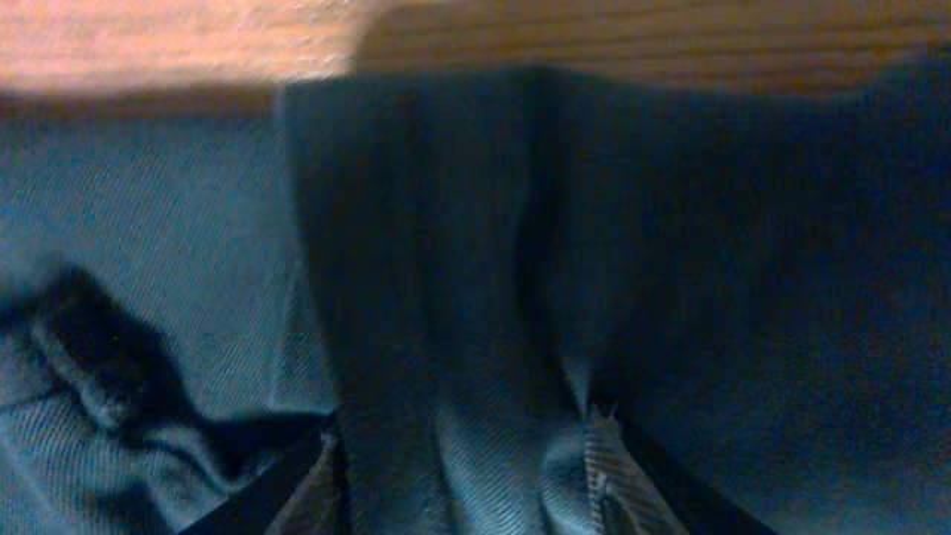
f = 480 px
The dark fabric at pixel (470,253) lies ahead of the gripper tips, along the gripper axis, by one centimetre.
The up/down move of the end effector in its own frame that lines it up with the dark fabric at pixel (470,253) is four centimetres up.
